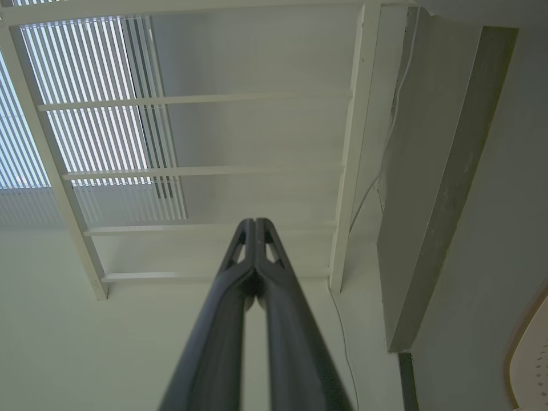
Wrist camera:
The extra depth of point (174, 264) over point (497, 300) is 38 cm.
In camera coordinates, point (219, 74) has a depth of 88 cm.
Of point (520, 225) and point (403, 272), the lower depth value goes to point (520, 225).
Point (270, 33) sits 83 cm from the camera.
From the viewpoint of this photo, point (84, 313) is 92 cm away.
